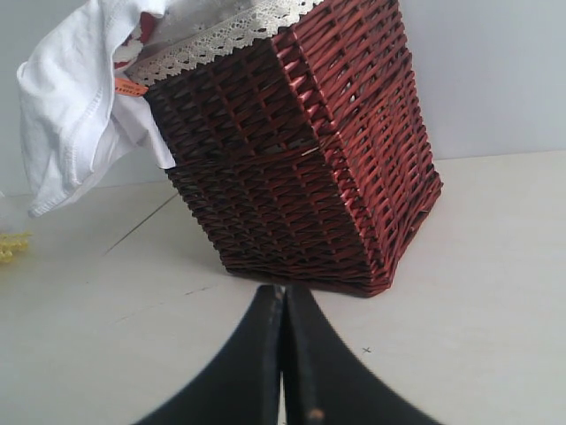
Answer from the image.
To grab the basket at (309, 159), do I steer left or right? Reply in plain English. right
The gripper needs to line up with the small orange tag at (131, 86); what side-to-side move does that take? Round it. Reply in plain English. Roughly 16 cm to the left for the small orange tag at (131, 86).
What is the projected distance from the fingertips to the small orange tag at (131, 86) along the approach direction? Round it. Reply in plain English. Around 39 cm forward.
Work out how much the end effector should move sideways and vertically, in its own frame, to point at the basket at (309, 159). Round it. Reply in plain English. The sideways and vertical offset from the gripper's axis to the basket at (309, 159) is 3 cm to the right and 5 cm down.
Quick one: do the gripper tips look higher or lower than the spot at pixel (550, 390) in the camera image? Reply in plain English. In the camera image, the gripper tips appear higher than the spot at pixel (550, 390).
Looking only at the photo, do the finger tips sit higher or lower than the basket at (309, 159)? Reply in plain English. The finger tips are lower in the photo.
